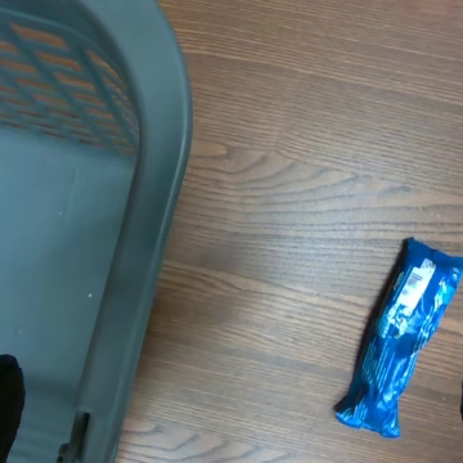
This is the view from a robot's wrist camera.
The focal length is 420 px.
**Question:** Left of the end effector or right of it, where's the basket seen at (8, 111)?
**Answer:** left

**Question:** What is the depth gap between the gripper fingertips and the basket seen at (8, 111), along the approach direction only?
**Answer:** 11 inches

**Question:** Would a 19 inches advance of the TCP along its approach vector fall short of the blue packet seen at (431, 270)? Reply YES or NO.
**Answer:** NO

**Question:** Is the blue packet seen at (431, 270) located on the left relative to the gripper in this image? Reply YES or NO.
**Answer:** NO

